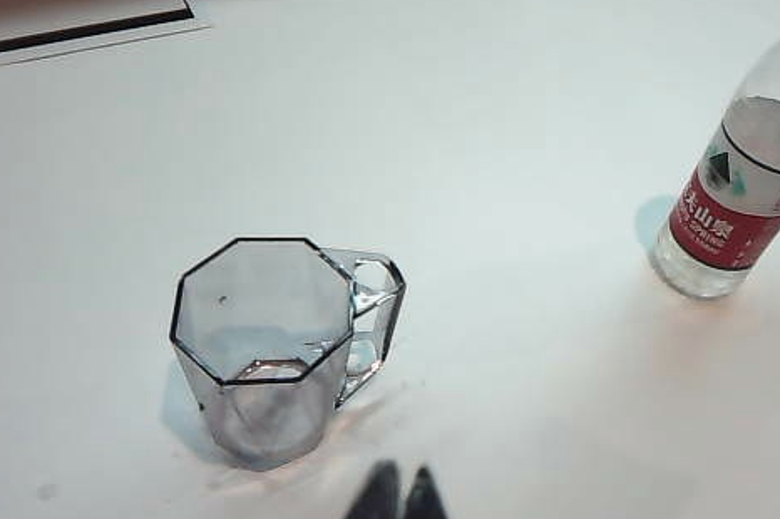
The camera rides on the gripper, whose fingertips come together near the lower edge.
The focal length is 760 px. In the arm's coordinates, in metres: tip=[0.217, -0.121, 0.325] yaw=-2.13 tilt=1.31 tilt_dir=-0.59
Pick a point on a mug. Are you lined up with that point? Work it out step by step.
Mug: pixel (273, 347)
Going straight down, the gripper lands: below the picture
Error right in the picture ≈ -0.074 m
Error up in the picture ≈ 0.201 m
Picture right, in the arm's axes = (cos(yaw), sin(yaw)) = (cos(-2.13), sin(-2.13)) = (-0.531, -0.848)
Picture up, in the arm's axes = (-sin(yaw), cos(yaw)) = (0.848, -0.531)
Move = error right × picture right + error up × picture up = -0.074 × (-0.531, -0.848) + 0.201 × (0.848, -0.531) = (0.210, -0.044) m
New position = tip + move = (0.217, -0.121) + (0.210, -0.044) = (0.427, -0.165) m
Length of the move = √(0.210² + (-0.044)²) = 0.215 m
Lined up (within 0.02 m)? 0.215 ≥ 0.02, so no
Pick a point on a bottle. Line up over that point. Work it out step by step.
Bottle: pixel (767, 163)
Going straight down, the gripper lands: below the picture
Error right in the picture ≈ 0.188 m
Error up in the picture ≈ 0.273 m
Picture right, in the arm's axes = (cos(yaw), sin(yaw)) = (cos(-2.13), sin(-2.13)) = (-0.531, -0.848)
Picture up, in the arm's axes = (-sin(yaw), cos(yaw)) = (0.848, -0.531)
Move = error right × picture right + error up × picture up = 0.188 × (-0.531, -0.848) + 0.273 × (0.848, -0.531) = (0.132, -0.304) m
New position = tip + move = (0.217, -0.121) + (0.132, -0.304) = (0.349, -0.425) m
Length of the move = √(0.132² + (-0.304)²) = 0.331 m
Already lined up (within 0.02 m)? 0.331 ≥ 0.02, so no
